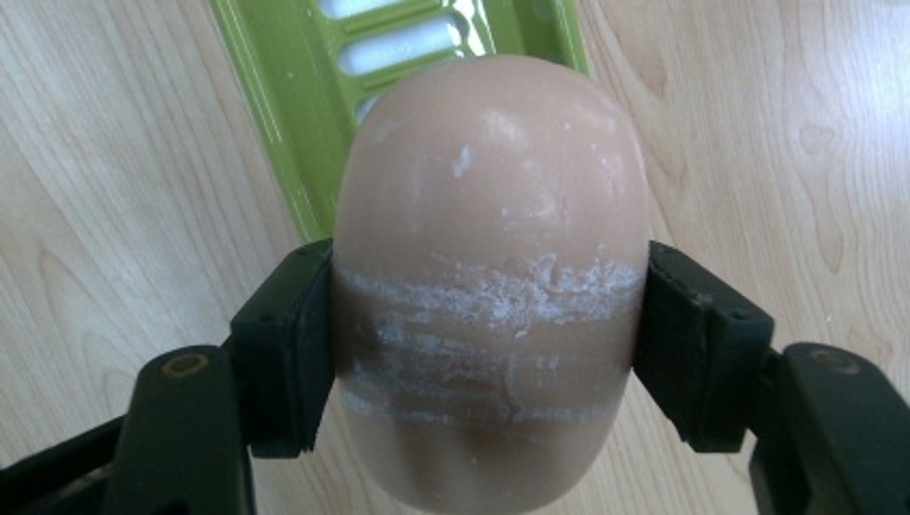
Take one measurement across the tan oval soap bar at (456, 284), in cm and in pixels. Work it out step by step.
Physical span ~ 4.7 cm
Opposite edges: (333, 284), (642, 284)
Span in the image = 642 - 333 = 309 px
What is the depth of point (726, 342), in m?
0.067
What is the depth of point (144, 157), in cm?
15.1
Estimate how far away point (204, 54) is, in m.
0.148
